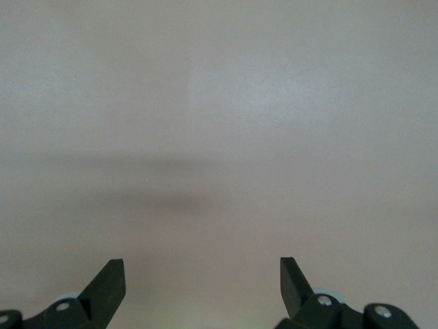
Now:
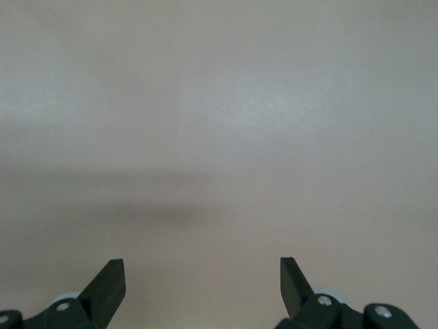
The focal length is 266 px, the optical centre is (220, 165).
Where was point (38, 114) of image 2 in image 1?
[43, 96]
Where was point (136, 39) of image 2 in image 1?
[145, 18]
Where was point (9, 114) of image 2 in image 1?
[13, 95]
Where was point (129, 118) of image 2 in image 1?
[137, 101]
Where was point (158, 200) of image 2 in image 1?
[165, 187]
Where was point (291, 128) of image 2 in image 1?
[305, 116]
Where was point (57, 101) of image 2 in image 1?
[62, 83]
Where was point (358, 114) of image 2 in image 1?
[375, 102]
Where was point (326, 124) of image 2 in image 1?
[341, 112]
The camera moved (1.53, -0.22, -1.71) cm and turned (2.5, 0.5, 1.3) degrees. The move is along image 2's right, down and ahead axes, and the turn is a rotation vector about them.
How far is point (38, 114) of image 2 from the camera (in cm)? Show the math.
In image 1: (43, 96)
Lens distortion: small
With the camera's turn undone = (43, 96) rotated by (-2.5, -0.5, -1.3) degrees = (40, 112)
Shift in x = 40 - 38 = 2 px, too small to triangulate
Estimated depth ~ 59.0 cm
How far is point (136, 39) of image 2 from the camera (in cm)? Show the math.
In image 1: (145, 18)
Lens distortion: small
With the camera's turn undone = (145, 18) rotated by (-2.5, -0.5, -1.3) degrees = (141, 34)
Shift in x = 141 - 136 = 5 px, too small to triangulate
Estimated depth ~ 57.0 cm
